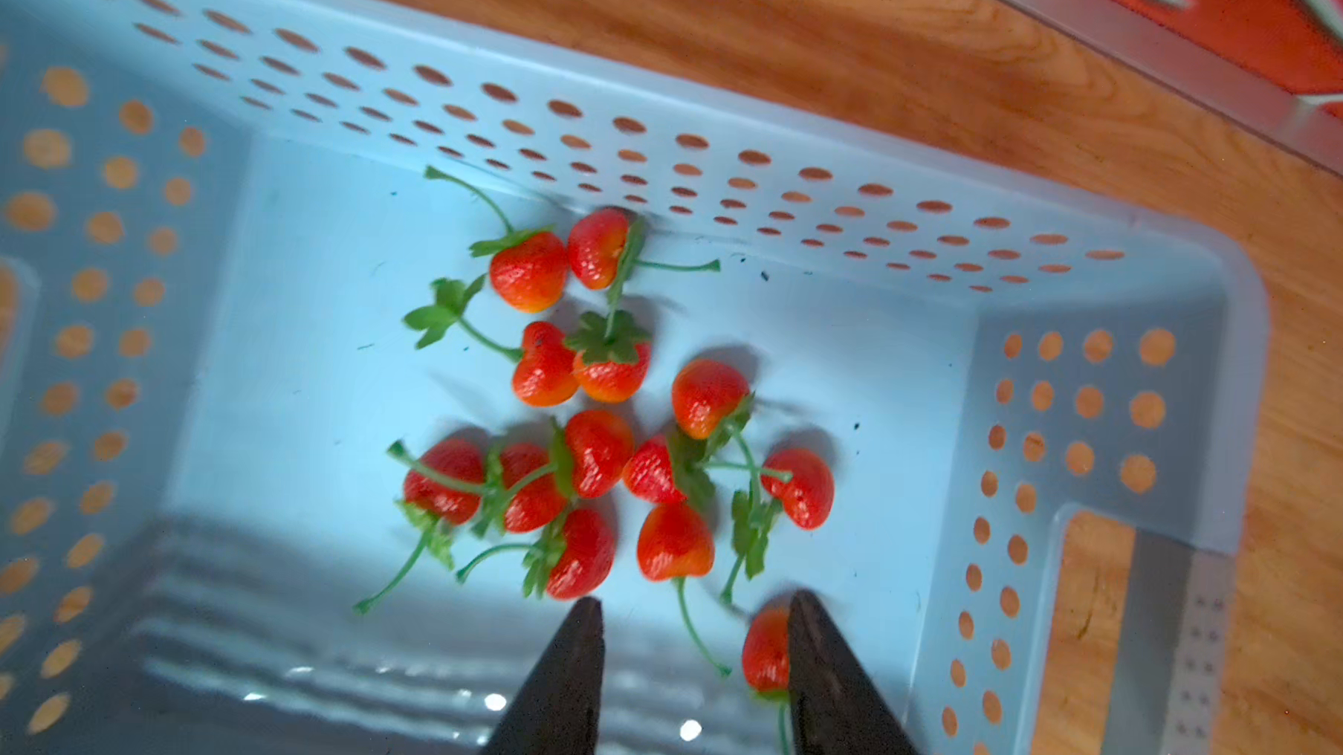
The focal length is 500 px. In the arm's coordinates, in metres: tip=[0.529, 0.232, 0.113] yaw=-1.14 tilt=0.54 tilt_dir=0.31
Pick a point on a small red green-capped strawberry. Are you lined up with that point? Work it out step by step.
Small red green-capped strawberry: pixel (676, 539)
Where the gripper would land: (688, 528)
Offset right in the picture ~ -0.003 m
Offset up in the picture ~ -0.003 m
Picture right, in the arm's axes = (cos(yaw), sin(yaw)) = (cos(-1.14), sin(-1.14)) = (0.418, -0.909)
Picture up, in the arm's axes = (-sin(yaw), cos(yaw)) = (0.909, 0.418)
Move = offset right * picture right + offset up * picture up = -0.003 * (0.418, -0.909) + (-0.003) * (0.909, 0.418) = (-0.004, 0.001) m
Target = tip + move = (0.529, 0.232) + (-0.004, 0.001) = (0.525, 0.233) m
Length of the move = sqrt((-0.004)**2 + 0.001**2) = 0.004 m
Lined up (within 0.02 m)? 0.004 < 0.02, so yes
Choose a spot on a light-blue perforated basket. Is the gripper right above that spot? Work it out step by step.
Light-blue perforated basket: pixel (1003, 337)
Where the gripper would land: (688, 528)
Offset right in the picture ~ 0.109 m
Offset up in the picture ~ 0.059 m
Picture right, in the arm's axes = (cos(yaw), sin(yaw)) = (cos(-1.14), sin(-1.14)) = (0.418, -0.909)
Picture up, in the arm's axes = (-sin(yaw), cos(yaw)) = (0.909, 0.418)
Move = offset right * picture right + offset up * picture up = 0.109 * (0.418, -0.909) + 0.059 * (0.909, 0.418) = (0.099, -0.074) m
Target = tip + move = (0.529, 0.232) + (0.099, -0.074) = (0.628, 0.158) m
Length of the move = sqrt(0.099**2 + (-0.074)**2) = 0.124 m
Lined up (within 0.02 m)? 0.124 >= 0.02, so no
